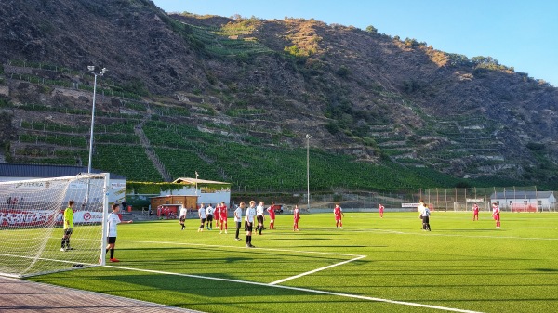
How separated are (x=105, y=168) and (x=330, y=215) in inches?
1327

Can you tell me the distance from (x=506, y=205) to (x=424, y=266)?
5935cm

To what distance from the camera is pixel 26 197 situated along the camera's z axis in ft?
98.8

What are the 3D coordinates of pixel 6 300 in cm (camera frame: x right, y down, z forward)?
(-562, 298, 866)

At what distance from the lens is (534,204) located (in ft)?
201

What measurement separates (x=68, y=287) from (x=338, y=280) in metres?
6.52

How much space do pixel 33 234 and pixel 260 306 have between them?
21344 millimetres

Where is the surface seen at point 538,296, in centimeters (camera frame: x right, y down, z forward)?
(547, 296, 883)

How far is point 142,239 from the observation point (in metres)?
21.8

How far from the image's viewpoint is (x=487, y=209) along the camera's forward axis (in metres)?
63.2

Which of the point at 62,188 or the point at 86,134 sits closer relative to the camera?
the point at 62,188

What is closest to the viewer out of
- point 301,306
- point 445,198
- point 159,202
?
point 301,306

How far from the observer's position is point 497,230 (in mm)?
25547

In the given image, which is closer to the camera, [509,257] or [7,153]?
[509,257]

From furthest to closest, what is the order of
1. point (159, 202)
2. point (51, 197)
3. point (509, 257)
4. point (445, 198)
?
1. point (445, 198)
2. point (159, 202)
3. point (51, 197)
4. point (509, 257)

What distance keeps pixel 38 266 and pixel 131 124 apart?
68606 mm

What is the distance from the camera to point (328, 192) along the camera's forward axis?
2911 inches

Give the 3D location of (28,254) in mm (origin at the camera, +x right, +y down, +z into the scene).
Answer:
(-9559, 3760, 16000)

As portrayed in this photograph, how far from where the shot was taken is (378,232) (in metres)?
24.9

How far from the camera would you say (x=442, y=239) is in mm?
20672

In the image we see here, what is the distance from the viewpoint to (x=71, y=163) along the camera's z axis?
60.8 metres

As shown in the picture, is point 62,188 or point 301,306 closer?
point 301,306

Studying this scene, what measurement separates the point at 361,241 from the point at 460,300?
11.0m
